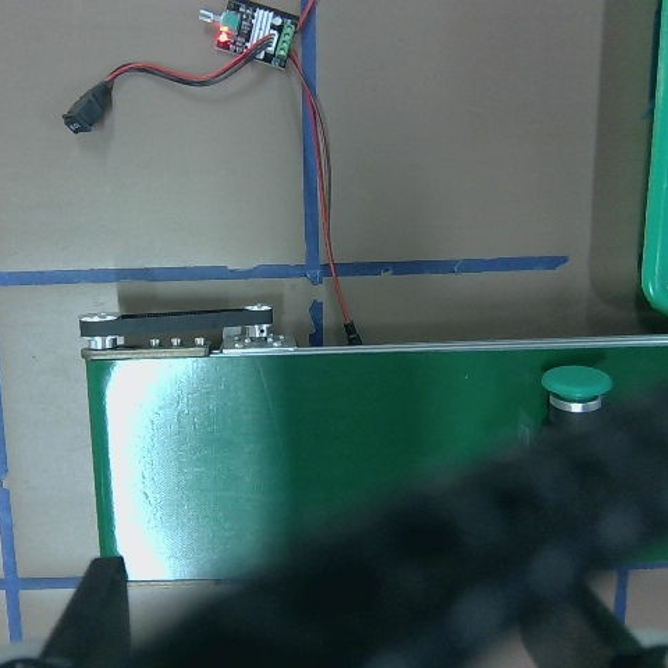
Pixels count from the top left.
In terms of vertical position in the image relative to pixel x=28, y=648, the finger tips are further up.
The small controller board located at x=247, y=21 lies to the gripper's left.
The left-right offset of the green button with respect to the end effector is 6.8 inches right.
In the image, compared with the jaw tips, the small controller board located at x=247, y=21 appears higher.
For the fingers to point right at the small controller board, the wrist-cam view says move up.
